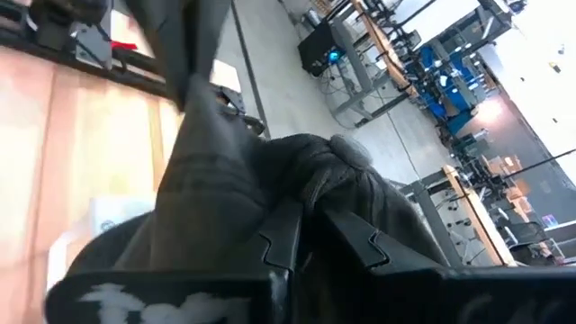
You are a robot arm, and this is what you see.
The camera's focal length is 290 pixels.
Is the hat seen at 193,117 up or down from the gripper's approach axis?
up
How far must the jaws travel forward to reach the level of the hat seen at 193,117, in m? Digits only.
0.023
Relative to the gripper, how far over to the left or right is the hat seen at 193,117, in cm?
left: 4.9
